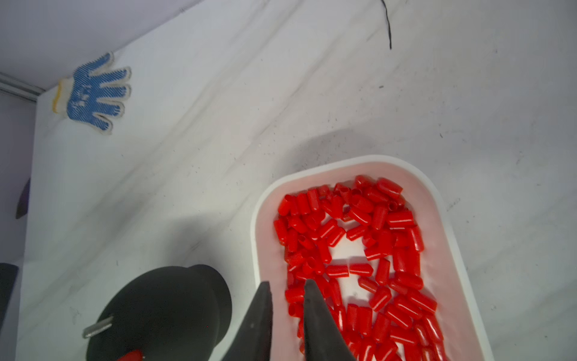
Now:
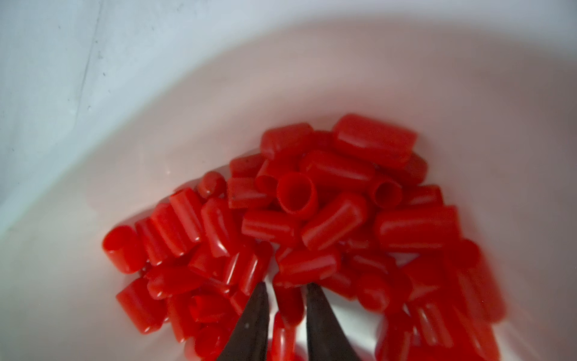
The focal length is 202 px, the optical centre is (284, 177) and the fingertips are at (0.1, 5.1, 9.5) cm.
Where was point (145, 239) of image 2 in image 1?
[293, 203]
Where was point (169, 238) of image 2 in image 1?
[303, 205]
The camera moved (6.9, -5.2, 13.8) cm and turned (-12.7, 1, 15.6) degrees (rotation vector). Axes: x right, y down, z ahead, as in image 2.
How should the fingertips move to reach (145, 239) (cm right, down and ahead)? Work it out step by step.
In image 1: (293, 203)
Lens distortion: small
Corrected for the turn = (293, 203) rotated by (12.7, -1, -15.6) degrees = (290, 156)
Disparity in x = 290 - 145 = 145 px
Pixels from centre = 290 - 284 = 6 px
Depth = (focal length * move right - pixels from centre * move ahead) / disparity = (202 * 6.9 - 6 * 13.8) / 145 = (1393.8 - 82.8) / 145 = 1311 / 145 = 9.0 cm
Right of the camera ~ -6.2 cm
Down from the camera ~ 2.6 cm
Offset = (right, down, depth) - fingertips = (-6.2, 2.6, 9.0) - (0.1, 5.1, 9.5) = (-6.3, -2.5, -0.5) cm
Between the fingers? no
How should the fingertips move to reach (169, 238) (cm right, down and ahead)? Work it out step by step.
In image 1: (303, 205)
Lens distortion: small
Corrected for the turn = (303, 205) rotated by (12.7, -1, -15.6) degrees = (300, 155)
Disparity in x = 300 - 169 = 131 px
Pixels from centre = 300 - 284 = 16 px
Depth = (focal length * move right - pixels from centre * move ahead) / disparity = (202 * 6.9 - 16 * 13.8) / 131 = (1393.8 - 220.8) / 131 = 1173 / 131 = 9.0 cm
Right of the camera ~ -5.1 cm
Down from the camera ~ 2.5 cm
Offset = (right, down, depth) - fingertips = (-5.1, 2.5, 9.0) - (0.1, 5.1, 9.5) = (-5.2, -2.6, -0.5) cm
Between the fingers? no
